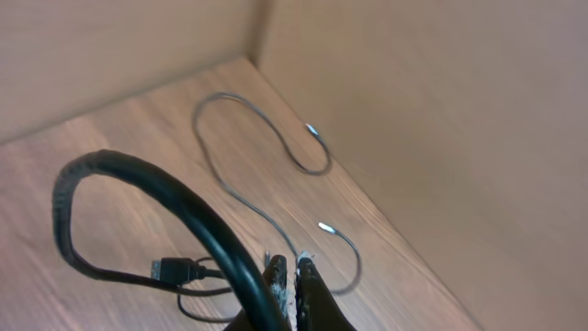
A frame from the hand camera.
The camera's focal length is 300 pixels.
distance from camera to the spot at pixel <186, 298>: 47.7 centimetres
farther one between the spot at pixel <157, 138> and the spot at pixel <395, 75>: the spot at pixel <157, 138>
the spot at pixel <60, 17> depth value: 41.7 centimetres
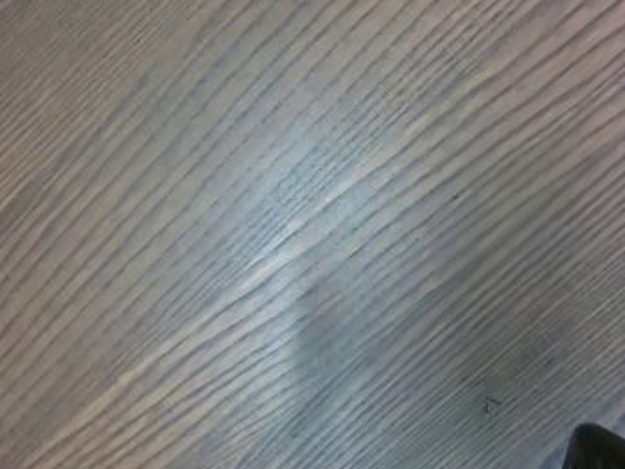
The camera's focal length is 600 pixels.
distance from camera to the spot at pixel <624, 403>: 29.4 centimetres
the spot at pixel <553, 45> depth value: 30.4 centimetres
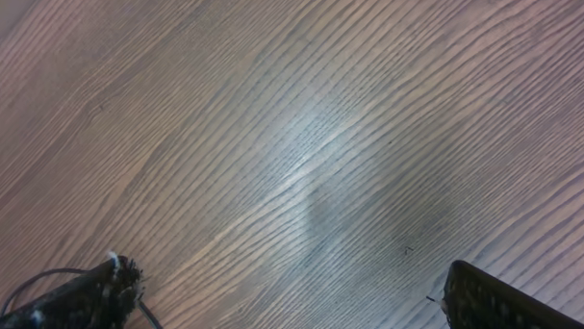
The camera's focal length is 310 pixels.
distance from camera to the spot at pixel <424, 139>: 29.4 centimetres
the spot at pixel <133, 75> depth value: 35.7 centimetres
